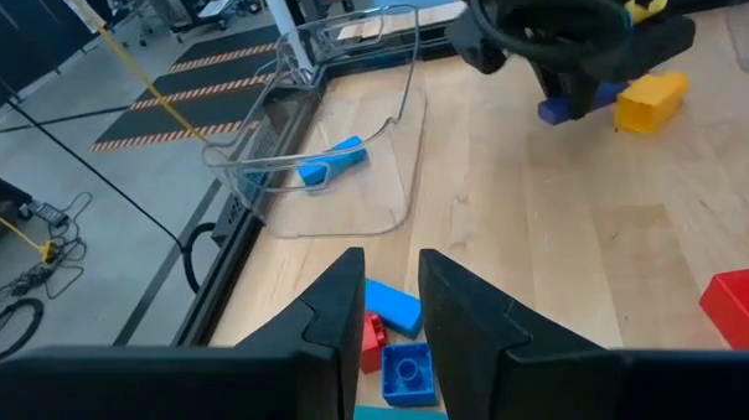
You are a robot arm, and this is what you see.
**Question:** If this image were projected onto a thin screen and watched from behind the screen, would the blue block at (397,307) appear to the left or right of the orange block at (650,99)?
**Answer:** right

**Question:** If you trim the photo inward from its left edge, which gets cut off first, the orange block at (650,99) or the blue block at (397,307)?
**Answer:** the blue block

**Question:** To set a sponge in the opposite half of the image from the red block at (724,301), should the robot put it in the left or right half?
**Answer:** left

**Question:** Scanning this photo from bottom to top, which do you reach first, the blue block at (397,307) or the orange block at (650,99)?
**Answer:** the blue block

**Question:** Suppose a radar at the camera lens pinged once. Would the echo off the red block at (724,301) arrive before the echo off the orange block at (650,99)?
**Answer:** yes

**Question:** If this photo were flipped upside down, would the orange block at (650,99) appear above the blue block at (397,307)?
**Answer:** no

